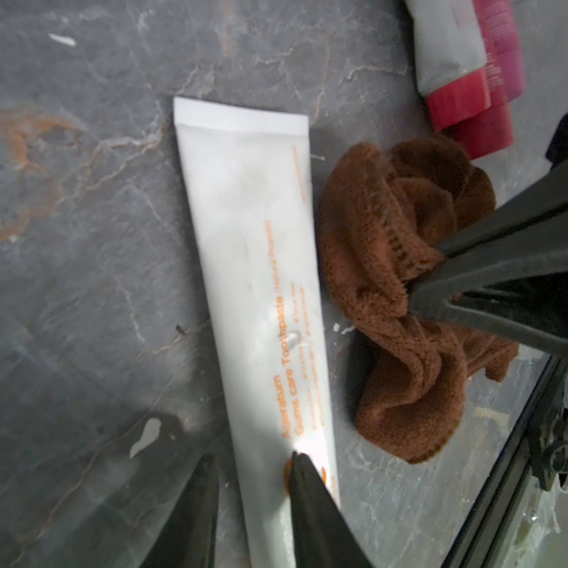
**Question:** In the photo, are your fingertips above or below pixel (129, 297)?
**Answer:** Below.

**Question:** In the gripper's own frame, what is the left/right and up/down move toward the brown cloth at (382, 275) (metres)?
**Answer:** Right: 0.046 metres / up: 0.040 metres.

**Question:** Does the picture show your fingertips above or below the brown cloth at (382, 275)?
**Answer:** Below.

